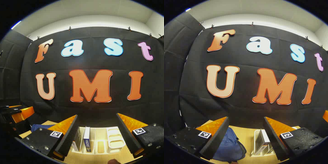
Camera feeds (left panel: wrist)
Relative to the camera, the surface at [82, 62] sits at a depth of 62.4 centimetres.
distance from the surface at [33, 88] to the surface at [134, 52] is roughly 112.1 centimetres
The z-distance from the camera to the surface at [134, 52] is 55.0 centimetres.
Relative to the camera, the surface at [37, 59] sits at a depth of 63.5 centimetres.
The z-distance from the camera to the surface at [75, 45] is 64.9 centimetres.
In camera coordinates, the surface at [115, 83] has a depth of 57.2 centimetres.
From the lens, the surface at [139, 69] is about 53.9 centimetres away.
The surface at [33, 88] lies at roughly 62.5 centimetres from the camera.
